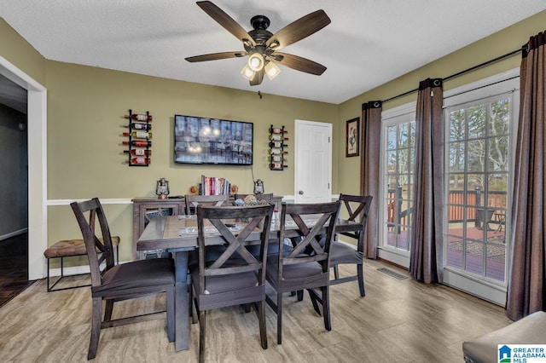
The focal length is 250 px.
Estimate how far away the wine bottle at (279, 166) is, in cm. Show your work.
Endpoints: (269, 165), (288, 166)
Physical span ~ 32.4 cm
Span in the image = sqrt((288 - 269)**2 + (166 - 165)**2) = 19 px
Distance from the camera = focal length * physical span / span in the image = 250 * 32.4 / 19 = 426.3 cm
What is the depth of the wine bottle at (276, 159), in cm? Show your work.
Endpoints: (267, 159), (286, 158)
Physical span ~ 33.3 cm
Span in the image = sqrt((286 - 267)**2 + (159 - 158)**2) = 19 px
Distance from the camera = focal length * physical span / span in the image = 250 * 33.3 / 19 = 438.2 cm
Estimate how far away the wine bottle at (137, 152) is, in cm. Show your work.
Endpoints: (123, 152), (151, 152)
Physical span ~ 38.3 cm
Span in the image = 151 - 123 = 28 px
Distance from the camera = focal length * physical span / span in the image = 250 * 38.3 / 28 = 342.0 cm
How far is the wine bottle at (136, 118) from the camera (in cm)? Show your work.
Endpoints: (123, 116), (152, 118)
Physical span ~ 39.5 cm
Span in the image = sqrt((152 - 123)**2 + (118 - 116)**2) = 29 px
Distance from the camera = focal length * physical span / span in the image = 250 * 39.5 / 29 = 340.5 cm
